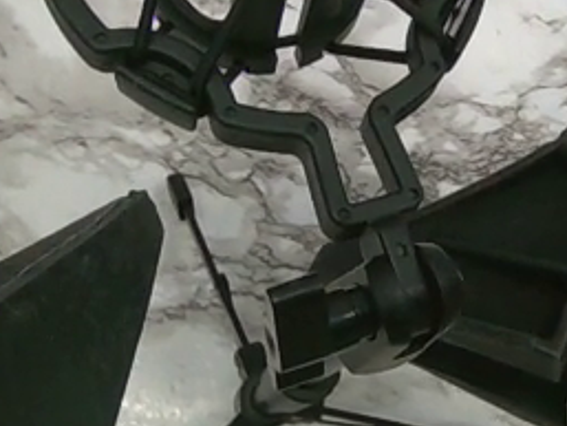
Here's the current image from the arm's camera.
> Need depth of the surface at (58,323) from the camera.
0.116 m
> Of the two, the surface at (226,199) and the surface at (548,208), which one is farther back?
The surface at (226,199)
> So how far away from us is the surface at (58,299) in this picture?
0.116 m
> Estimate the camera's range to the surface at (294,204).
0.443 m
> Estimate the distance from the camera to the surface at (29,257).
0.121 m
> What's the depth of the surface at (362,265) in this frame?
0.241 m
